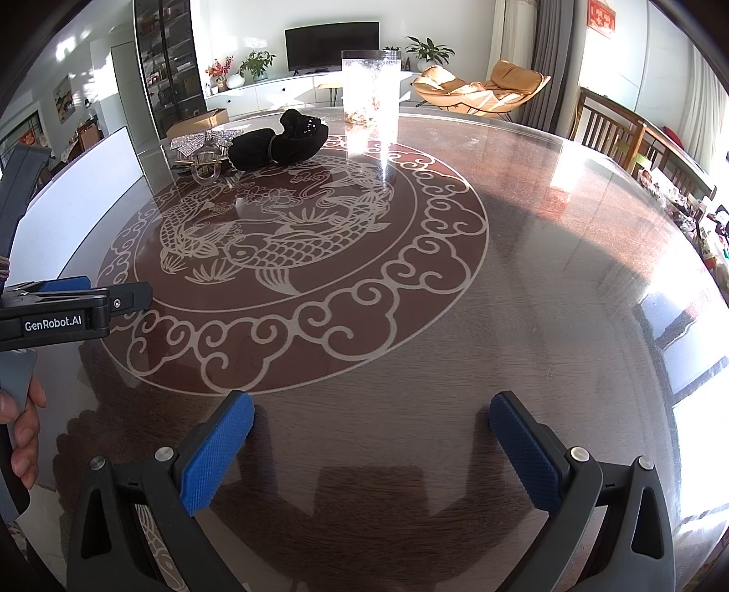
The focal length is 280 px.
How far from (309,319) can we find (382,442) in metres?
0.071

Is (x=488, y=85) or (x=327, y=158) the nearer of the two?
(x=327, y=158)

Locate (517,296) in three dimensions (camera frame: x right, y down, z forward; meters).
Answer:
(0.088, -0.010, 0.150)

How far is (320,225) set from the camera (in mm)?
188

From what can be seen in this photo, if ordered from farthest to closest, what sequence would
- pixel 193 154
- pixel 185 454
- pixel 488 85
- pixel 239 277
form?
pixel 488 85
pixel 193 154
pixel 239 277
pixel 185 454

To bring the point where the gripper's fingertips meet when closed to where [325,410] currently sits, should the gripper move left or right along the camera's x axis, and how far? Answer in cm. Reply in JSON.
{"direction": "left", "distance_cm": 2.0}

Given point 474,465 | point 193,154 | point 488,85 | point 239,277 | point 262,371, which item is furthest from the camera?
point 488,85

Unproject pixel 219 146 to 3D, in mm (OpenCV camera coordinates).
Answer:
(-159, -176, 228)

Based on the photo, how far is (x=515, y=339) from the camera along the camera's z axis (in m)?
0.133

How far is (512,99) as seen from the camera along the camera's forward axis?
1.271 meters

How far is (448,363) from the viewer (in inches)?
4.96

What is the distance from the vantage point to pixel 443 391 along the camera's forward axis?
118mm

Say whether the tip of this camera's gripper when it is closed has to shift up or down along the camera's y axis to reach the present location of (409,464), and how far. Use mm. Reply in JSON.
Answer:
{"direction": "down", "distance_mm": 24}

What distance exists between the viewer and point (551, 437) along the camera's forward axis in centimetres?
7.0

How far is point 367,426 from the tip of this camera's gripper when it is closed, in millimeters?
22

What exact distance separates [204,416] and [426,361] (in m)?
0.109

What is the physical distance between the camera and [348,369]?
125 mm

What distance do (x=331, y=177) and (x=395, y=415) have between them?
21.1 centimetres

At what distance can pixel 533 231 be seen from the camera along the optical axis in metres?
0.190

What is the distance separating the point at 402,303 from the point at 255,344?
0.258 feet

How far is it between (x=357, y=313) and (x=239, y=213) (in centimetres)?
14.2

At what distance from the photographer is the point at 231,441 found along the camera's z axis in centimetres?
8.3

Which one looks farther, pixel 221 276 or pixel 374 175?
pixel 374 175

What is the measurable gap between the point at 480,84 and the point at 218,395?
1.887 m

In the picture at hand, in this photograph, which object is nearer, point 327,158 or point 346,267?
point 346,267

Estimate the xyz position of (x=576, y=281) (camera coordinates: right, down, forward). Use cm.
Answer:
(14.6, -2.2, 15.8)

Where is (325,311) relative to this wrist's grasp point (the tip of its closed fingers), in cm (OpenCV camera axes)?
(-2.4, -3.7, 1.5)
